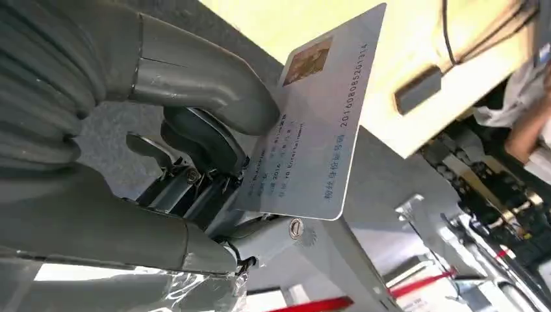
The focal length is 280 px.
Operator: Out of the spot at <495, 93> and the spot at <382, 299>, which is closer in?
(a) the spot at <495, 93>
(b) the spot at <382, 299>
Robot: a
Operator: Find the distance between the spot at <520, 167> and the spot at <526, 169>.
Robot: 2.1 cm
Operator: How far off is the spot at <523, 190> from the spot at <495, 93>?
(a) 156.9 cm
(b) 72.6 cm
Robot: b
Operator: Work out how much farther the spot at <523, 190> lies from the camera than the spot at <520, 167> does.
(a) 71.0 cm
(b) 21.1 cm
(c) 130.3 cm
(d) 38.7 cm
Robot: d
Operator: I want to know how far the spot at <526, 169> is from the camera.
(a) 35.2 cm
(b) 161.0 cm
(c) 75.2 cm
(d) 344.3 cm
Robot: c
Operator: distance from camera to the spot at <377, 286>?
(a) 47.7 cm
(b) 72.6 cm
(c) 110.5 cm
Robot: c
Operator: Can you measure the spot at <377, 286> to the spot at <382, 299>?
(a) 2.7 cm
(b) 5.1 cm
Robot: b
